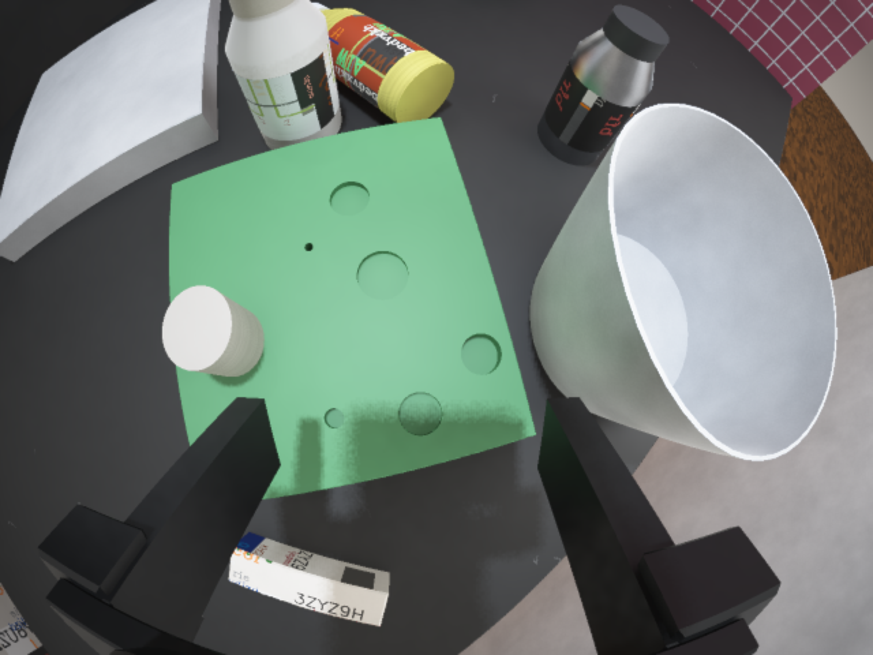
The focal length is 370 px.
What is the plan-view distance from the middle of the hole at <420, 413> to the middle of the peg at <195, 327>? 8.9 centimeters
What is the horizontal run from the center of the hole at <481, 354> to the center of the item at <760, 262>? 8.3 centimeters
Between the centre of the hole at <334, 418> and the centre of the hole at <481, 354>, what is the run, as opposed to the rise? 6.8 centimeters
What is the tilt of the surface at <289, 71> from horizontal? 89 deg
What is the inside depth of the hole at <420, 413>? 0.4 centimeters
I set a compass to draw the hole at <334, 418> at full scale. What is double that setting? 0.9 centimeters
